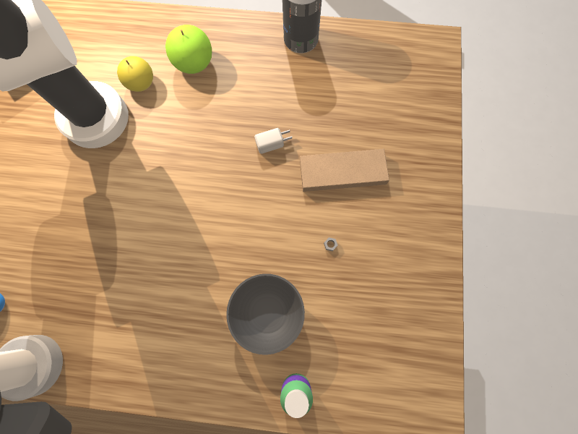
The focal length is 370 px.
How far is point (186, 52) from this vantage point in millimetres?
626

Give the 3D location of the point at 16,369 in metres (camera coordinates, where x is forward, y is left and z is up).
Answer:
(0.493, 0.365, -0.203)

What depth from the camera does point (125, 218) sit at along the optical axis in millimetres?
622

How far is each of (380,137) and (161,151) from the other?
38.8 cm

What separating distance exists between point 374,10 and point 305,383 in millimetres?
1688

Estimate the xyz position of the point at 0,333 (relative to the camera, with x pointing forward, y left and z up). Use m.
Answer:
(0.579, 0.453, -0.182)

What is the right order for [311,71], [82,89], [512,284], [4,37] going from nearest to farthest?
[4,37] < [82,89] < [311,71] < [512,284]

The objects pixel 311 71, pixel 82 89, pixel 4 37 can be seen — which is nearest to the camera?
pixel 4 37

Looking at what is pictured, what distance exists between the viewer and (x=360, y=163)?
61.8 centimetres

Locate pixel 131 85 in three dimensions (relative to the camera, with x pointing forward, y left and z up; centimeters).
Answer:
(64.6, 27.5, 23.0)

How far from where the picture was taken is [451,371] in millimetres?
555

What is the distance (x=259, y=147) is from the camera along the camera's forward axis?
0.624m

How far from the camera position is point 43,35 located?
0.450 meters

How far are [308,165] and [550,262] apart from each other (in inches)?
48.68

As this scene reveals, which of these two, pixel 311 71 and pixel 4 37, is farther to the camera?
pixel 311 71

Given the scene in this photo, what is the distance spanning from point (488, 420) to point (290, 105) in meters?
1.256

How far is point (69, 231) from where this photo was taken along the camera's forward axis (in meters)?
0.618

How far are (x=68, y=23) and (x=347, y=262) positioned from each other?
2.318ft

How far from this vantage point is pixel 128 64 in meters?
0.633

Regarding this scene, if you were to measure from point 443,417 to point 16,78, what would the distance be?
2.452 feet

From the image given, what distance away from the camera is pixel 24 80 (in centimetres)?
48.4

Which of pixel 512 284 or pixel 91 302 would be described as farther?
pixel 512 284
